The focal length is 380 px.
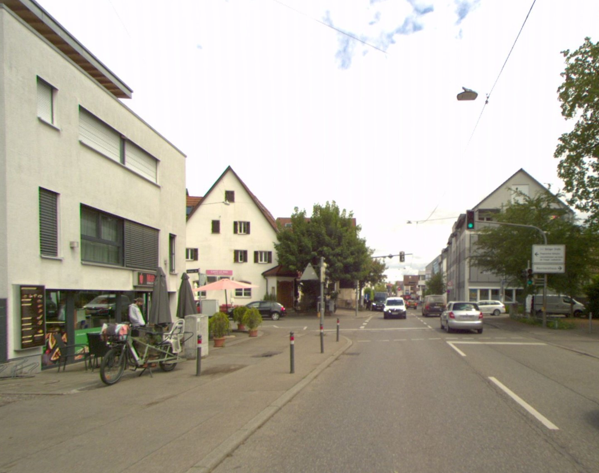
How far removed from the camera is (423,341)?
13374mm

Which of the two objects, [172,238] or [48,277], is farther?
[172,238]

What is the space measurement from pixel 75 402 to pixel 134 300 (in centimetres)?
875

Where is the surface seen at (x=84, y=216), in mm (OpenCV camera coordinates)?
(-6089, -418, 13547)

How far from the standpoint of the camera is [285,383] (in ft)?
24.7

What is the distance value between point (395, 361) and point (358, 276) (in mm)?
22167

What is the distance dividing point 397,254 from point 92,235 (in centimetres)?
2495

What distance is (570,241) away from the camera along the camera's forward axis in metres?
17.0

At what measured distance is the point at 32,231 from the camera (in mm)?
11136

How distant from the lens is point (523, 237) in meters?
21.2

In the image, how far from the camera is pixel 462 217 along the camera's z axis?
4081 centimetres

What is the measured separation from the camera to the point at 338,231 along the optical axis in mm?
31141

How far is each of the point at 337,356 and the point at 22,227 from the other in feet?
26.6

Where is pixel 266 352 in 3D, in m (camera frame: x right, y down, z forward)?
(-0.95, 3.73, 12.39)

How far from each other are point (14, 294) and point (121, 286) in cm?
410

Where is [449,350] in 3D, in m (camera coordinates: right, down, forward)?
(4.75, 3.53, 10.95)

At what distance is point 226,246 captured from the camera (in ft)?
117

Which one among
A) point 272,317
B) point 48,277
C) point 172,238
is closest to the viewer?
point 48,277

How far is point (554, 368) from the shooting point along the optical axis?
24.7 feet

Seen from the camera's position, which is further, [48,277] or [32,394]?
[48,277]

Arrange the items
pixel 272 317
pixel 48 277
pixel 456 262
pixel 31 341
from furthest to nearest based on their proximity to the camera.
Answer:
pixel 456 262, pixel 272 317, pixel 48 277, pixel 31 341

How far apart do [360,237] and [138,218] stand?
20705 millimetres

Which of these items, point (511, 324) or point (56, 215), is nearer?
point (56, 215)
